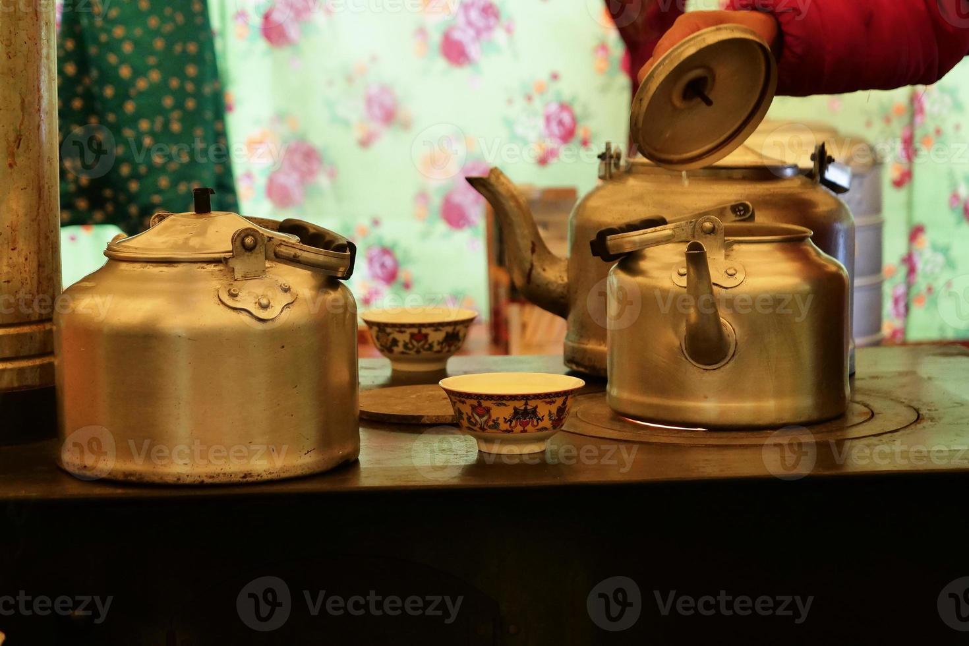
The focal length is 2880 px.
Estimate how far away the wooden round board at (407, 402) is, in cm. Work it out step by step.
Edges: (359, 404), (451, 404)
Real span: about 7.9 cm
Apparent span = 451 - 359 = 92 px
Distance = focal length * real span / apparent span = 2880 * 7.9 / 92 = 247.3 cm
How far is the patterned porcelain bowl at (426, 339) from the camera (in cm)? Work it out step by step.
Edges: (360, 315), (477, 315)
Real span: about 10.8 cm
Apparent span = 477 - 360 = 117 px
Distance = focal length * real span / apparent span = 2880 * 10.8 / 117 = 265.8 cm
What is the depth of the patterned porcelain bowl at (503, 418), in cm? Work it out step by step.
Edges: (439, 385), (584, 385)
Real span: about 11.6 cm
Apparent span = 584 - 439 = 145 px
Distance = focal length * real span / apparent span = 2880 * 11.6 / 145 = 230.4 cm
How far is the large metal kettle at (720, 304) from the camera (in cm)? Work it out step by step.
Edges: (605, 314), (851, 314)
Real span: about 20.2 cm
Apparent span = 851 - 605 = 246 px
Distance = focal length * real span / apparent span = 2880 * 20.2 / 246 = 236.5 cm
